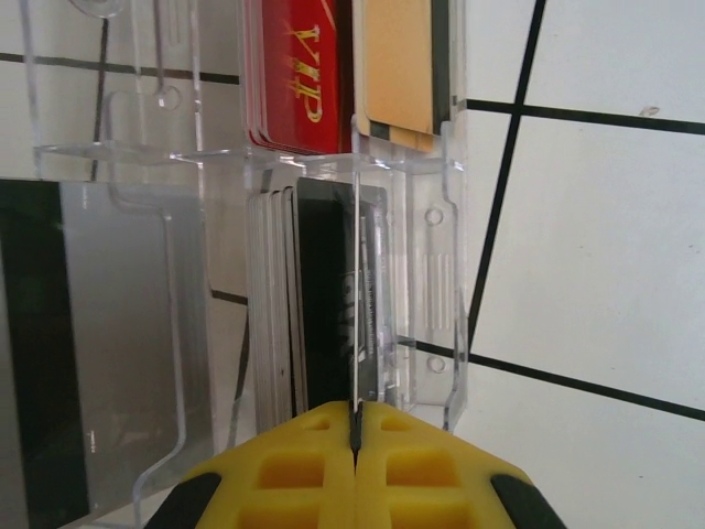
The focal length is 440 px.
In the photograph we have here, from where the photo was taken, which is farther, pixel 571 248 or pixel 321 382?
pixel 571 248

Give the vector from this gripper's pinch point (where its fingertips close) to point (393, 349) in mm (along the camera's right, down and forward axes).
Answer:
(17, 1, 89)

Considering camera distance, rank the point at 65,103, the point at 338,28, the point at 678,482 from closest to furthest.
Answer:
the point at 338,28, the point at 678,482, the point at 65,103

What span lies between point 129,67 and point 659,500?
29.7 centimetres

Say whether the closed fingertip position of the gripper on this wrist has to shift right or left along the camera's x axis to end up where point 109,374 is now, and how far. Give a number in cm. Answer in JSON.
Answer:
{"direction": "left", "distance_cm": 6.3}

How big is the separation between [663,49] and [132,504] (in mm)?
221

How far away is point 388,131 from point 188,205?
0.217 feet

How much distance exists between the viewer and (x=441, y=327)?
0.180 m

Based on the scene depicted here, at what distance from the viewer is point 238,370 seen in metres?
0.210

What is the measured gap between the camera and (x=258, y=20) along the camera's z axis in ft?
0.364

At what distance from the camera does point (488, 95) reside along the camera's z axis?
16.8 centimetres

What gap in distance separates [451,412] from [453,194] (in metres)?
0.090

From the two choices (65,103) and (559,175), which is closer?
(559,175)

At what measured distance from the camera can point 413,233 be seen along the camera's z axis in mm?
177

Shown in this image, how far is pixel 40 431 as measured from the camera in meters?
0.103

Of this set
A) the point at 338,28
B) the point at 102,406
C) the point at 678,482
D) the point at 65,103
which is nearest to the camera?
the point at 102,406

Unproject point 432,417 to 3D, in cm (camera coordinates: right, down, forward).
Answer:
(3.5, 6.4, 18.5)

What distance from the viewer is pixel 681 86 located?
15.0cm

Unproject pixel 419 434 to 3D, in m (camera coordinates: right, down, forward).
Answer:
(0.012, 0.029, 0.076)

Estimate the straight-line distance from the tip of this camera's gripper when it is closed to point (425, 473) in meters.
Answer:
0.024

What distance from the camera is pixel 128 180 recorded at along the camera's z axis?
21.4 centimetres

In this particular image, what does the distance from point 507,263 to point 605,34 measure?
8.9 cm

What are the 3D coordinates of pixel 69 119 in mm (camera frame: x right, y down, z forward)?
(-146, -77, 225)

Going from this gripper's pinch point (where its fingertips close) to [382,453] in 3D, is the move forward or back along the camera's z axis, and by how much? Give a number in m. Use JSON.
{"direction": "back", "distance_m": 0.024}

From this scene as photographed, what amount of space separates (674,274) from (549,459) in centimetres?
8.5

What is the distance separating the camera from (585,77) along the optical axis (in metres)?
0.158
